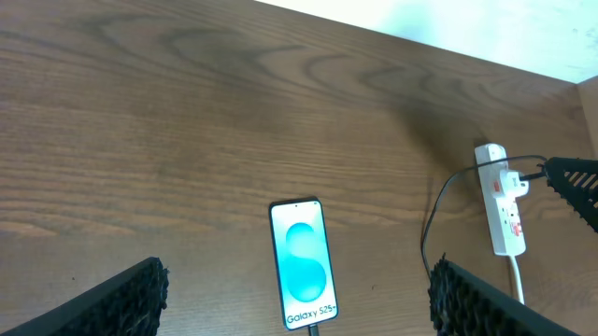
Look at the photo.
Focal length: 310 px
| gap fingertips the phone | 0.315 m |
